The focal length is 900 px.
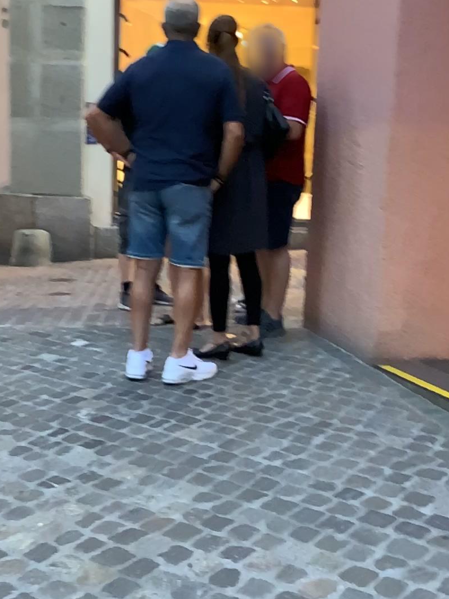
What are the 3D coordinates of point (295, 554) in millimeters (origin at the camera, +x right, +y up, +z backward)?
(199, -714, -2510)

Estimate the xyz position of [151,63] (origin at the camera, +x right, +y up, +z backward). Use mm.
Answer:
(-326, 1048, -4066)

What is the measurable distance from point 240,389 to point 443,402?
34.0 inches

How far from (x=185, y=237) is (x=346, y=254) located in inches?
34.8

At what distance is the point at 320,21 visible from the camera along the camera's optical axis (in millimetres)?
4787

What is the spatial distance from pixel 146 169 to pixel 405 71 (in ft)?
4.24

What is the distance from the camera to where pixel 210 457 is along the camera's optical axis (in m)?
3.22

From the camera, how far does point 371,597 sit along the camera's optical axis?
2278mm

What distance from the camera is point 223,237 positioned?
14.9ft

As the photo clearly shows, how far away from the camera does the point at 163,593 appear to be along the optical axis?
234 cm

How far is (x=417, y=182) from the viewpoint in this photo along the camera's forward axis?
439cm

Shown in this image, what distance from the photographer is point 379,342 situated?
4439mm

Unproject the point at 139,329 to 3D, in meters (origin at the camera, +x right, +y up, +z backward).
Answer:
(-0.41, -0.15, -4.30)

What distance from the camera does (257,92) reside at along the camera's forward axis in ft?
15.2

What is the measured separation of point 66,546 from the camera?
2.60m
